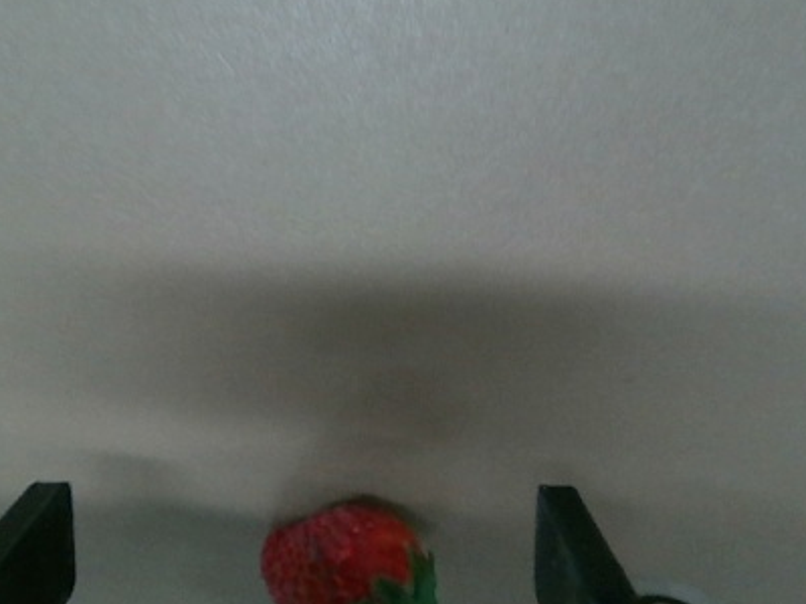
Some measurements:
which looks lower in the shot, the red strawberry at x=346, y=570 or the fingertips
The red strawberry at x=346, y=570.

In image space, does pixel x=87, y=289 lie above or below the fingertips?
Above.

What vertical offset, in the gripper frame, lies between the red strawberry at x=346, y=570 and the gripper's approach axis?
Down: 9 millimetres.

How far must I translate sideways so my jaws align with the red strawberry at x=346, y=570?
Right: 9 millimetres.

